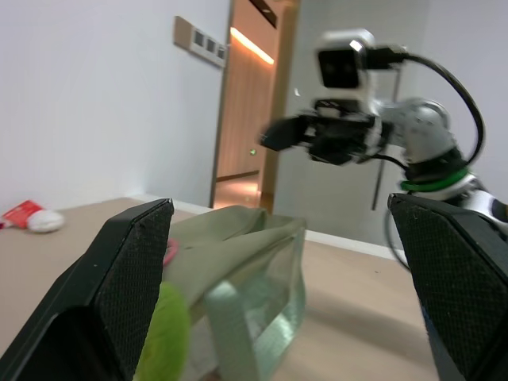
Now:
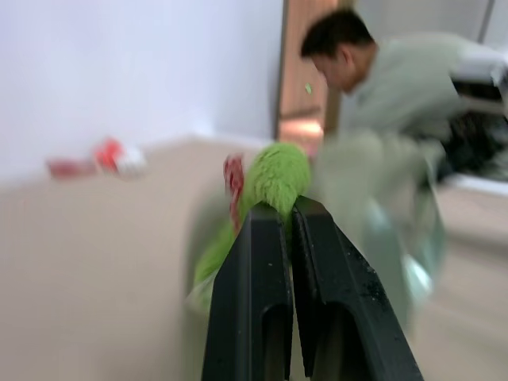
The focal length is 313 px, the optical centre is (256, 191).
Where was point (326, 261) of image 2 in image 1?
on the gripper
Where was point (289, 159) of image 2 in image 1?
moved
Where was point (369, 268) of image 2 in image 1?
on the gripper
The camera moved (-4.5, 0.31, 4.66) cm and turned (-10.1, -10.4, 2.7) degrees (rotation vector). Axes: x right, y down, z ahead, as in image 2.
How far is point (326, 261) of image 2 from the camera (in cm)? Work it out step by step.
Same point in image 1: it moves with the camera, so can't triangulate
Depth by eye ≈ 6.4 cm
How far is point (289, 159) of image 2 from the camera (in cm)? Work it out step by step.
Same point in image 1: it moved, so can't triangulate
Depth by eye ≈ 10.1 cm
